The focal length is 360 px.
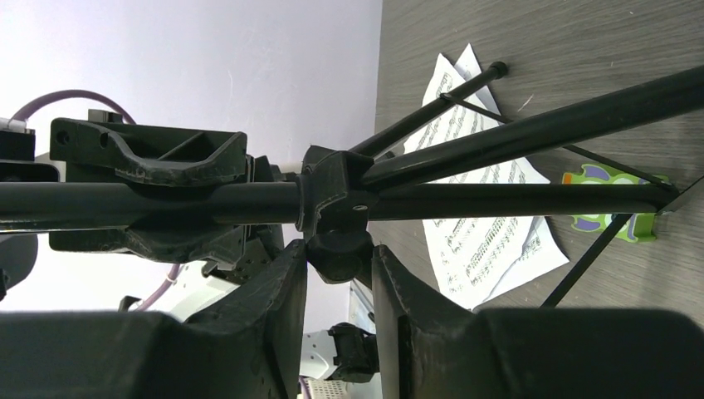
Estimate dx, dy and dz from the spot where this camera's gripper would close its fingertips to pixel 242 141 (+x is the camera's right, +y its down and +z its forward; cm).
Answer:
(-5.0, -4.9, 3.1)

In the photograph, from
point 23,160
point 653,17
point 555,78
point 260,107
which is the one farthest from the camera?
point 260,107

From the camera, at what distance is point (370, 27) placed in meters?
0.789

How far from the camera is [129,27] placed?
2.168 ft

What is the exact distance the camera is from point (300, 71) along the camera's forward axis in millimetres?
770

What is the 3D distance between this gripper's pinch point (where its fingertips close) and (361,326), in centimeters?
76.5

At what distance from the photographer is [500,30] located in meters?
0.400

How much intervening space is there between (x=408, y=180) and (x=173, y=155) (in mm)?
109

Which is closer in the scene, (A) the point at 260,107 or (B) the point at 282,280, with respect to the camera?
(B) the point at 282,280

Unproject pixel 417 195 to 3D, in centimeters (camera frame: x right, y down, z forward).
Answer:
(3.2, -0.4, 16.7)

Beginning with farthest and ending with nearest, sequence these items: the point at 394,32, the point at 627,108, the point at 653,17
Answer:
the point at 394,32
the point at 653,17
the point at 627,108

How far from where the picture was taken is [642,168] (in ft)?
0.854

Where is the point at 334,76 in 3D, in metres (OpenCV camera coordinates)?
(-0.028, -0.282, 0.792)

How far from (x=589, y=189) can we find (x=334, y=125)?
2.175ft

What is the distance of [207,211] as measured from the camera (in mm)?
147

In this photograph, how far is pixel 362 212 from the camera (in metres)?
0.144

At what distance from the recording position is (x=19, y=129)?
0.662ft

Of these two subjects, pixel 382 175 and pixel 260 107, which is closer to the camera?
pixel 382 175

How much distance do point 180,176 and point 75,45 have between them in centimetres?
72.5

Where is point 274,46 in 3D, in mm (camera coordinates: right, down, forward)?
(-153, -326, 743)

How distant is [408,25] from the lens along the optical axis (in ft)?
2.007

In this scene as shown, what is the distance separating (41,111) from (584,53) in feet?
2.688

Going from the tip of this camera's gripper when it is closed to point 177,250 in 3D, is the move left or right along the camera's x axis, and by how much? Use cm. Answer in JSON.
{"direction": "left", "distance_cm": 5.7}

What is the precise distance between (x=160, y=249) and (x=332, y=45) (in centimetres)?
74.4

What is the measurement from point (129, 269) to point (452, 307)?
0.832 metres

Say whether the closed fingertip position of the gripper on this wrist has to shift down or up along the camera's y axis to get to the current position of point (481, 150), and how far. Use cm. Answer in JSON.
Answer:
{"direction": "up", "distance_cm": 3.7}
